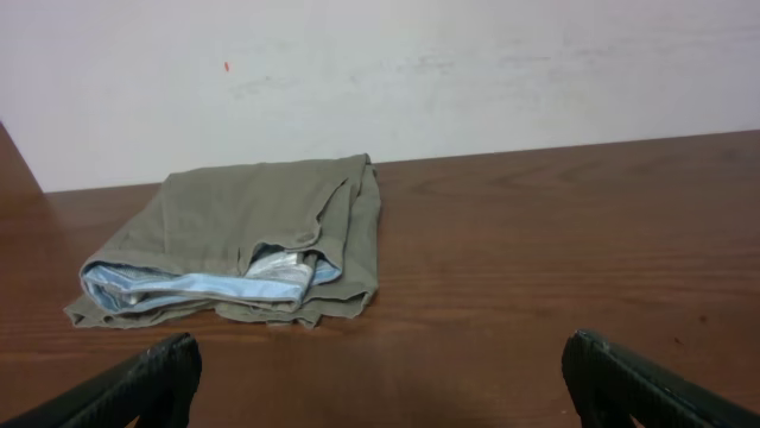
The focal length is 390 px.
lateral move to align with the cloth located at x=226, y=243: left 16 cm
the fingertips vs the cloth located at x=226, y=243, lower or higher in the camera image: lower
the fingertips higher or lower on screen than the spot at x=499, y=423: higher
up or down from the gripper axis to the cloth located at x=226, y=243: down
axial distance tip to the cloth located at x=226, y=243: 27 cm
